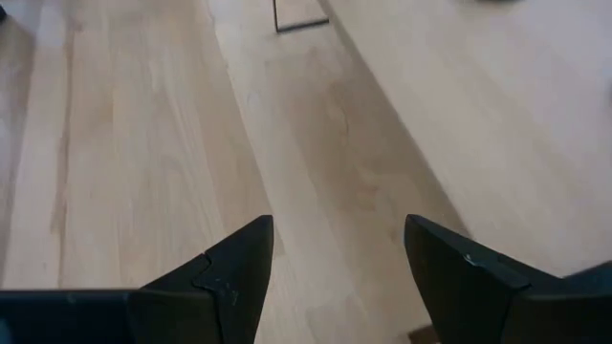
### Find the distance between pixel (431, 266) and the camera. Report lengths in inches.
3.4 in

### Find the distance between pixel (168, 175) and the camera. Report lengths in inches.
12.6 in

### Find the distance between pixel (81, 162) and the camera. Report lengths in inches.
12.9 in

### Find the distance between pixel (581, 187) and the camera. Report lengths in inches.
5.9 in

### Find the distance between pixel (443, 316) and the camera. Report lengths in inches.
3.2 in

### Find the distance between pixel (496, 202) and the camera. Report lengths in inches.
5.8 in

